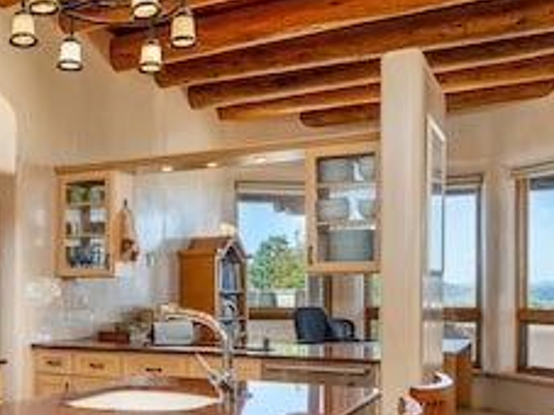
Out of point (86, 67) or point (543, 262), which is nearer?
point (86, 67)

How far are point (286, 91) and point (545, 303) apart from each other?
11.1 ft

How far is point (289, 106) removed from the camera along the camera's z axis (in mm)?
7634

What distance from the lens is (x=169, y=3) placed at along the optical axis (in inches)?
180

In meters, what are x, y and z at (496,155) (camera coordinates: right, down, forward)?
(2.13, -0.49, 8.41)

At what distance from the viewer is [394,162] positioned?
12.6ft

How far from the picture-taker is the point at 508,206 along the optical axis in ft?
27.1

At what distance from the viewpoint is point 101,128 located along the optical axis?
5.77m

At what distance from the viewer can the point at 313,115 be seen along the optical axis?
28.2 feet

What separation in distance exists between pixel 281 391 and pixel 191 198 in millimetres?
4923

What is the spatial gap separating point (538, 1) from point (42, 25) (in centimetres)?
331

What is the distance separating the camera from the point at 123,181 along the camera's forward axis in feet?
17.0

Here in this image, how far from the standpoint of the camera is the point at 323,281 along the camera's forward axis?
851 cm

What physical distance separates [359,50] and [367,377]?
267cm

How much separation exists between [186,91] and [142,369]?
10.9 ft

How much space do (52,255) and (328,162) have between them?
1982mm

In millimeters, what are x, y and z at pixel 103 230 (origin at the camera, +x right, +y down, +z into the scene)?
(-1224, 154, 5050)

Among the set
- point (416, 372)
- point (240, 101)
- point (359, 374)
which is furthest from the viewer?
point (240, 101)

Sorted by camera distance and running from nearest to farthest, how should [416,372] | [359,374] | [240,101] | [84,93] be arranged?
[416,372] < [359,374] < [84,93] < [240,101]

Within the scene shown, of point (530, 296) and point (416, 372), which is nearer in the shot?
point (416, 372)

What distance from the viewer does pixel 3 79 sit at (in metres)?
4.63

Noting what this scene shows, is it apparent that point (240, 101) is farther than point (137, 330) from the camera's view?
Yes

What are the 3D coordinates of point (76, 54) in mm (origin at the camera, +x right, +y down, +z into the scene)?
(-748, -571, 2697)
